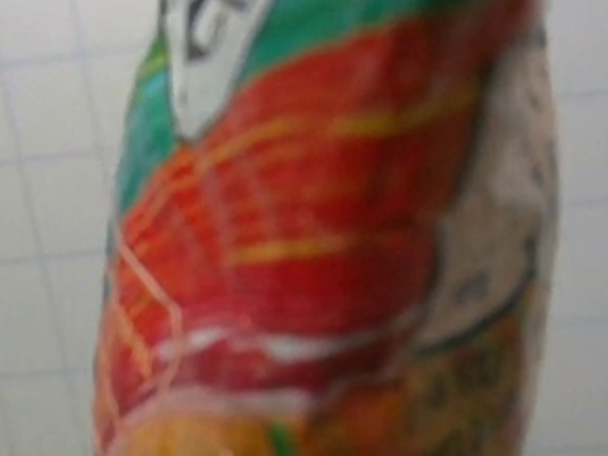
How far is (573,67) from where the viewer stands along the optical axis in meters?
0.554

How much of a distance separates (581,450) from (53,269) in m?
0.419

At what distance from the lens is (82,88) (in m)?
0.583

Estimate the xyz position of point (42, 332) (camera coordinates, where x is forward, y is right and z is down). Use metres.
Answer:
(0.622, -0.205, 0.081)

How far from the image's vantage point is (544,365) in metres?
0.594

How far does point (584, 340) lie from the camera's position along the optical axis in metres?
0.588

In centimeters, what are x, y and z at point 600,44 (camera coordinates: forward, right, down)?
(55.0, 19.0, -11.7)

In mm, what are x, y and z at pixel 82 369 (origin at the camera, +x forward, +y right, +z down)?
(626, -175, 112)

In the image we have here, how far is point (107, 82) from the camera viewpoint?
58.1cm

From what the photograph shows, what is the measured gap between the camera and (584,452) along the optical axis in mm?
604

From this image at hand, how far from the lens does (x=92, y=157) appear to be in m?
0.592

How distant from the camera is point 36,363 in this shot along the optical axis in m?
0.627

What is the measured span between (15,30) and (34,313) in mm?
211

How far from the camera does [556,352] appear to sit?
591 mm
